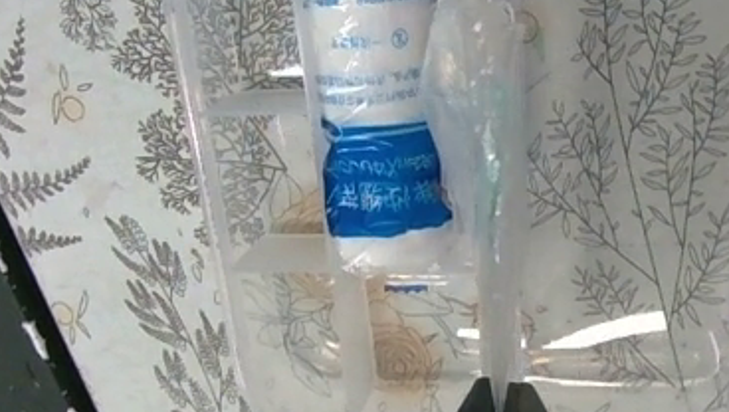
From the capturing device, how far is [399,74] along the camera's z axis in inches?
8.71

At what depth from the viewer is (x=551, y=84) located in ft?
0.784

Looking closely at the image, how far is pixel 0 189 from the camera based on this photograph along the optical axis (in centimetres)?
29.8

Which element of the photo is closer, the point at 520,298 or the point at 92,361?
the point at 520,298

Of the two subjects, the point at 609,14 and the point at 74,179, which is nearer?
the point at 609,14

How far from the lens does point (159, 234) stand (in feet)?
0.948

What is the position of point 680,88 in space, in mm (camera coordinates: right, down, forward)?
(87, -33, 229)

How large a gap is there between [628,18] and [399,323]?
118 mm

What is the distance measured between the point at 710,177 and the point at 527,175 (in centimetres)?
5.2

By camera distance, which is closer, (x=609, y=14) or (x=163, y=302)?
(x=609, y=14)

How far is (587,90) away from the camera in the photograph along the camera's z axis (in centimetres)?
23.6

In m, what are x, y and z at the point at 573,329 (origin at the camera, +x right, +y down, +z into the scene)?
(0.066, 0.039, 0.261)

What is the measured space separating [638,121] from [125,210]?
163 mm

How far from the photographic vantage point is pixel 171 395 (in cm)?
31.1

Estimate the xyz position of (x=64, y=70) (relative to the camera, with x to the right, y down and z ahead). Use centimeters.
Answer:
(-8.7, -3.9, 27.8)

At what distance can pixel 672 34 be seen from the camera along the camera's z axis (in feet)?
0.737

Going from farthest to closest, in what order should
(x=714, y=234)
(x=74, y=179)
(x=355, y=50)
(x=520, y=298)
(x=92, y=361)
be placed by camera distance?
(x=92, y=361), (x=74, y=179), (x=520, y=298), (x=714, y=234), (x=355, y=50)

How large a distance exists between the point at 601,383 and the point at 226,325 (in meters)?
0.125

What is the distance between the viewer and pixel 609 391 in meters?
0.265

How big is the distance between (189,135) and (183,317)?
0.064 meters

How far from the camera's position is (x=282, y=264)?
0.921 ft

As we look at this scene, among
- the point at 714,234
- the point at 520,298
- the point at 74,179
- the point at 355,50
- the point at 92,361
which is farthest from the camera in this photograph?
the point at 92,361

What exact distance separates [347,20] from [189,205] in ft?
0.311
